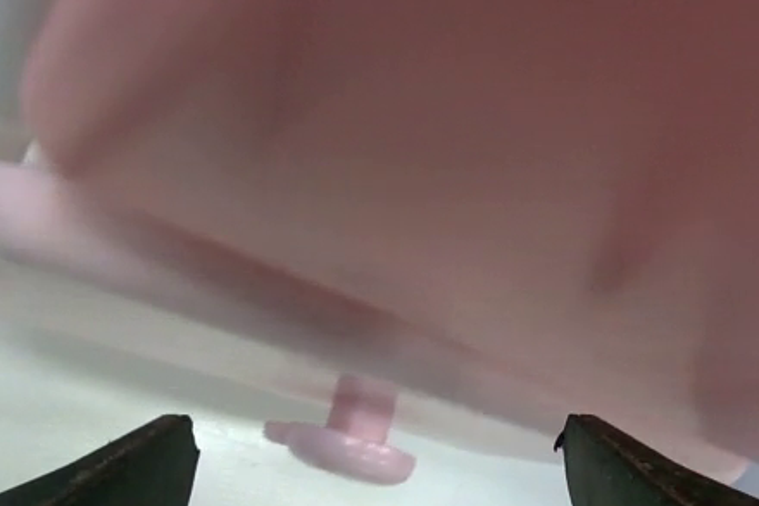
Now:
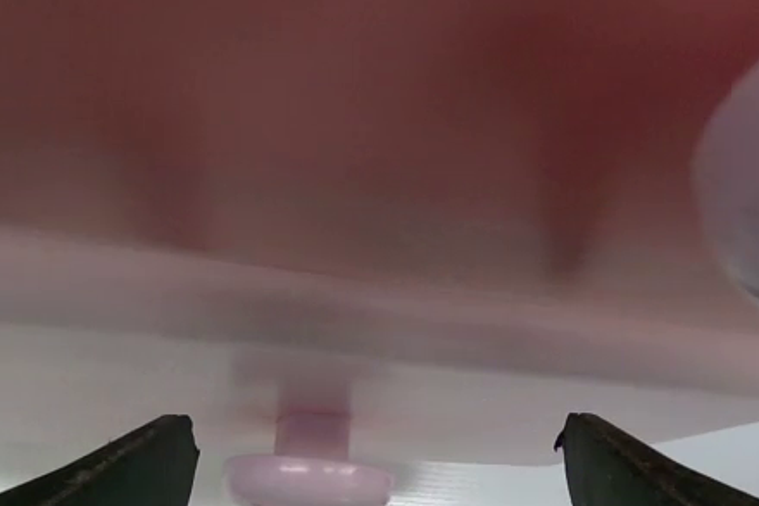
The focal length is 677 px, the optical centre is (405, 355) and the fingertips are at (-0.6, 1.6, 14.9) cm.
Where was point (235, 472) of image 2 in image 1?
[294, 435]
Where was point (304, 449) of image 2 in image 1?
[351, 424]
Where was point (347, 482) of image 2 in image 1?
[379, 459]
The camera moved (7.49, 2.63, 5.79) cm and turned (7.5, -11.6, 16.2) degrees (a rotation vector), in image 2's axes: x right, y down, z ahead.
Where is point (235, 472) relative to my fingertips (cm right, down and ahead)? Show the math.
In image 1: (294, 435)
Lens distortion: small
Corrected for the turn = (294, 435) rotated by (-7.5, 11.6, -16.2) degrees = (469, 534)
Shift in x = 469 - 235 = 234 px
Pixels from centre = 469 - 405 = 64 px
Depth = (focal length * move right - pixels from centre * move ahead) / shift = (677 * 7.49 - 64 * 5.79) / 234 = (5070.73 - 370.56) / 234 = 4700.17 / 234 = 20.1 cm
Right of the camera = (x - centre x) * depth / focal length = (235 - 405) * 20.1 / 677 = -5.0 cm
Down from the camera = (y - centre y) * depth / focal length = (472 - 355) * 20.1 / 677 = 3.5 cm
Offset = (right, down, depth) - fingertips = (-5.0, 3.5, 20.1) - (-0.6, 1.6, 14.9) = (-4.4, 1.9, 5.2) cm
Between the fingers? no
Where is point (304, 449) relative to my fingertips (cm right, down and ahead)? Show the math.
In image 1: (351, 424)
Lens distortion: small
Corrected for the turn = (351, 424) rotated by (-7.5, 11.6, -16.2) degrees = (522, 508)
Shift in x = 522 - 304 = 218 px
Pixels from centre = 522 - 405 = 117 px
Depth = (focal length * move right - pixels from centre * move ahead) / shift = (677 * 7.49 - 117 * 5.79) / 218 = (5070.73 - 677.43) / 218 = 4393.3 / 218 = 20.2 cm
Right of the camera = (x - centre x) * depth / focal length = (304 - 405) * 20.2 / 677 = -3.0 cm
Down from the camera = (y - centre y) * depth / focal length = (449 - 355) * 20.2 / 677 = 2.8 cm
Offset = (right, down, depth) - fingertips = (-3.0, 2.8, 20.2) - (-0.6, 1.6, 14.9) = (-2.4, 1.2, 5.3) cm
Between the fingers? no
